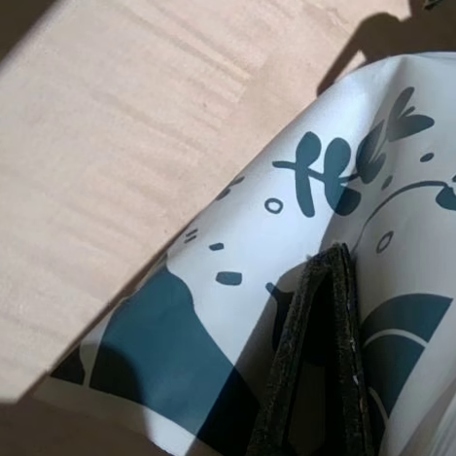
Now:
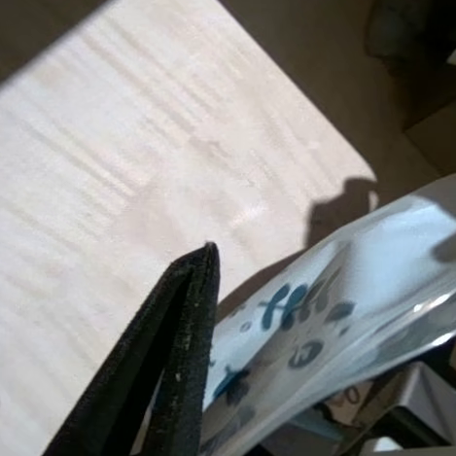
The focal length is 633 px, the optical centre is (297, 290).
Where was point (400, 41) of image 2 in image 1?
out of view
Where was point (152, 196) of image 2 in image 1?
[270, 78]
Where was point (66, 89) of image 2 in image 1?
out of view
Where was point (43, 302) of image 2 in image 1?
[168, 208]
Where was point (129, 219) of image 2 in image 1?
[249, 106]
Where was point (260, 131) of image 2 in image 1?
out of view
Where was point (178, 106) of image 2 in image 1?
out of view
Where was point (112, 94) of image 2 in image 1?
out of view
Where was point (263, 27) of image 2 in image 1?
out of view
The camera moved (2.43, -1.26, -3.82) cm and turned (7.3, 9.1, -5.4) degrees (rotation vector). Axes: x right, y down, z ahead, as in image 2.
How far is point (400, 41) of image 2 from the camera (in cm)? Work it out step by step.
In image 1: out of view, so can't triangulate
Estimated depth ≈ 163.9 cm
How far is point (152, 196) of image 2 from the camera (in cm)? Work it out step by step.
In image 1: (270, 78)
Lens distortion: small
With the camera's turn undone = (270, 78) rotated by (-7.3, -9.1, 5.4) degrees = (187, 155)
Shift in y = 155 − 196 = -41 px
Pixels from centre = 155 − 290 = -135 px
Depth = (focal length × move down − pixels from centre × move ahead) ÷ shift = (633 × (-1.26) − (-135) × (-3.82)) ÷ (-41) = (-797.58 − 515.7) ÷ (-41) = -1313.28 ÷ (-41) = 32.0 cm
